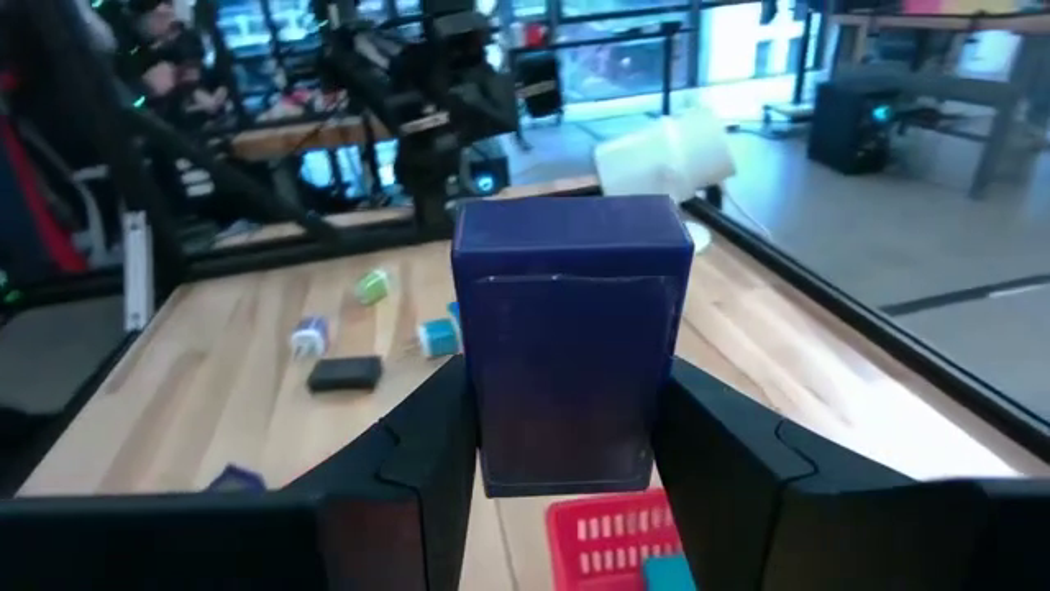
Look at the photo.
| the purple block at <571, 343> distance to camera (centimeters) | 8.8 |
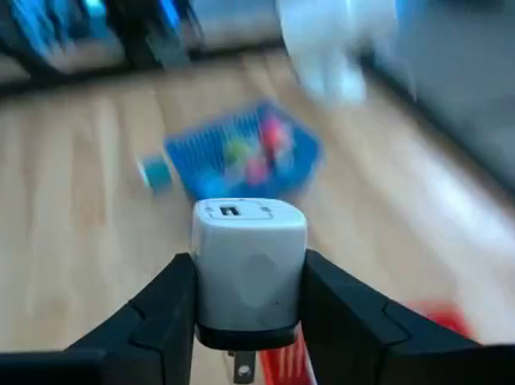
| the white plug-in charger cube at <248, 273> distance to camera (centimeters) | 9.4 |
